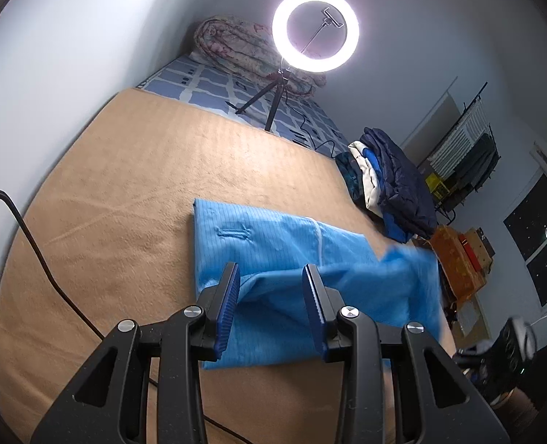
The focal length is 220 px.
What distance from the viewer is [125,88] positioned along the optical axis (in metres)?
0.372

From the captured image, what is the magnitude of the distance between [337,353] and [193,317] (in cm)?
5.3

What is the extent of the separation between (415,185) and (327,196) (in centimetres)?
32.3

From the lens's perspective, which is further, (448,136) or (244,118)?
(448,136)

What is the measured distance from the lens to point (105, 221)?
22.4cm

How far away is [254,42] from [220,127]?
70.7 centimetres

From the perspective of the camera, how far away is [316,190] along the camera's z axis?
21.81 inches

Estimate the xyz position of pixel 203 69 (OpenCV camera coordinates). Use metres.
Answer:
(-0.322, -0.702, 0.837)

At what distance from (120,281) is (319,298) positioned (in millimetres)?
217

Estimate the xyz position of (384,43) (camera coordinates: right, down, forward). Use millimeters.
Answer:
(938, -1467, 1269)

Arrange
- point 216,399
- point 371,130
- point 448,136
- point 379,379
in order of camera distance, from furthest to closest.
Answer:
point 448,136
point 371,130
point 216,399
point 379,379

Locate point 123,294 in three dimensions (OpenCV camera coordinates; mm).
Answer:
(-157, 78, 193)

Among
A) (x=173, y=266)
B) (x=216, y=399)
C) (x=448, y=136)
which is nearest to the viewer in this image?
(x=216, y=399)

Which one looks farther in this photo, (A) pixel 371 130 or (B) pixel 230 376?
(A) pixel 371 130

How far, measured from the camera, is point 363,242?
420 mm

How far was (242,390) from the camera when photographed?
0.194 meters

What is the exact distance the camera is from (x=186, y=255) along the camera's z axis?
266 millimetres

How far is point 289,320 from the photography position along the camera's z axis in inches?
9.69

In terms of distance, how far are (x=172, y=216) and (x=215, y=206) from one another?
62 mm

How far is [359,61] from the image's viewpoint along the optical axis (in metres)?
1.408

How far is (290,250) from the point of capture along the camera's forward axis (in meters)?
0.303

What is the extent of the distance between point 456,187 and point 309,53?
2.685 meters

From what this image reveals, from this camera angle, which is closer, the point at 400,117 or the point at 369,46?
the point at 369,46
